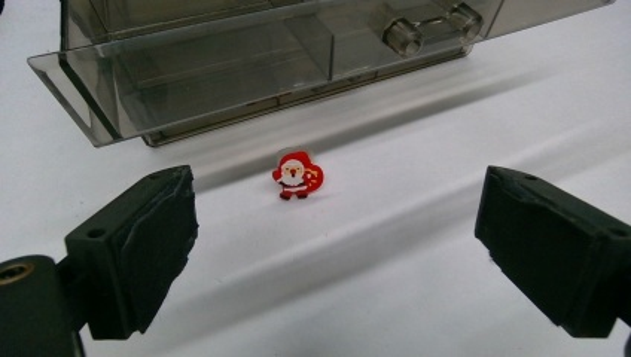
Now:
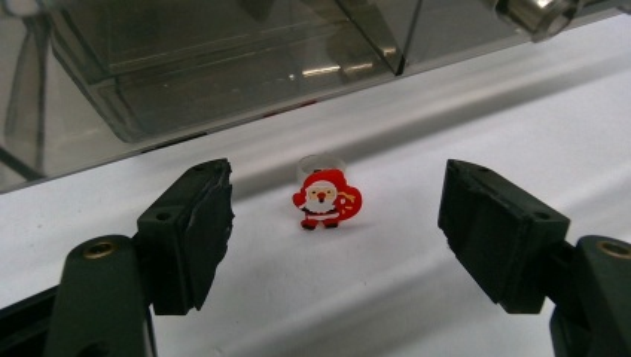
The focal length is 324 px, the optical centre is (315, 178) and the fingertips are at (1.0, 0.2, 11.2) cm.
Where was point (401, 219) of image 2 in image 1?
[355, 191]
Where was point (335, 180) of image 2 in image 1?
[302, 159]
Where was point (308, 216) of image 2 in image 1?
[284, 188]
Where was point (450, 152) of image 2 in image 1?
[395, 144]
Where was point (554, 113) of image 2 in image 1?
[476, 115]
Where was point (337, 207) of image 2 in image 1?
[305, 181]
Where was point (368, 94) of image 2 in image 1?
[333, 103]
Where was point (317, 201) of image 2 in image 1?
[290, 176]
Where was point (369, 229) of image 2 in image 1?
[332, 199]
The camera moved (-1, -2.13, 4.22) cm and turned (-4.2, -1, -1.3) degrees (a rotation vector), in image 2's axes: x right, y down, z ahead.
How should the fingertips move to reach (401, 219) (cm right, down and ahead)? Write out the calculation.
Match in image 1: (355, 191)
Lens distortion: small
Corrected for the turn = (355, 191) rotated by (4.2, 1, 1.3) degrees = (361, 168)
Shift in y = 168 − 219 = -51 px
Pixels from centre = 168 − 178 = -10 px
Depth = (focal length × move down − pixels from centre × move ahead) ÷ shift = (324 × (-2.13) − (-10) × 4.22) ÷ (-51) = (-690.12 − (-42.2)) ÷ (-51) = -647.92 ÷ (-51) = 12.7 cm
Right of the camera = (x − centre x) × depth ÷ focal length = (401 − 315) × 12.7 ÷ 324 = 3.4 cm
Down from the camera = (y − centre y) × depth ÷ focal length = (219 − 178) × 12.7 ÷ 324 = 1.6 cm
From the fingertips = (right, down, depth) − fingertips = (3.4, 1.6, 12.7) − (1.0, 0.2, 11.2) = (2.4, 1.4, 1.5) cm
If I closed now, would that point be between the fingertips? no
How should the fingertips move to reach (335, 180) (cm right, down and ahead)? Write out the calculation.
Match in image 1: (302, 159)
Lens distortion: small
Corrected for the turn = (302, 159) rotated by (4.2, 1, 1.3) degrees = (308, 135)
Shift in y = 135 − 180 = -45 px
Pixels from centre = 135 − 178 = -43 px
Depth = (focal length × move down − pixels from centre × move ahead) ÷ shift = (324 × (-2.13) − (-43) × 4.22) ÷ (-45) = (-690.12 − (-181.46)) ÷ (-45) = -508.66 ÷ (-45) = 11.3 cm
Right of the camera = (x − centre x) × depth ÷ focal length = (335 − 315) × 11.3 ÷ 324 = 0.7 cm
Down from the camera = (y − centre y) × depth ÷ focal length = (180 − 178) × 11.3 ÷ 324 = 0.1 cm
From the fingertips = (right, down, depth) − fingertips = (0.7, 0.1, 11.3) − (1.0, 0.2, 11.2) = (-0.3, -0.1, 0.1) cm
If I closed now, would that point be between the fingertips? yes
